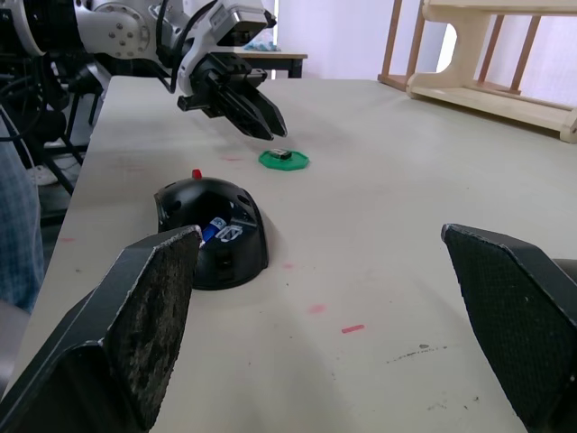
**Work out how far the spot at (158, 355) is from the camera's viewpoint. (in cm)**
7.0cm

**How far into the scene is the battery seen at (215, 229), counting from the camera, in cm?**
19.3cm

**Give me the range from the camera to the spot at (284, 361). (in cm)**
13.8cm

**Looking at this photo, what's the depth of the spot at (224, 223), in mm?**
199mm

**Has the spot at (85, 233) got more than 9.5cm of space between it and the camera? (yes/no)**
Yes

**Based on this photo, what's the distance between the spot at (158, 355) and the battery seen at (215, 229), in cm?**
12.6cm

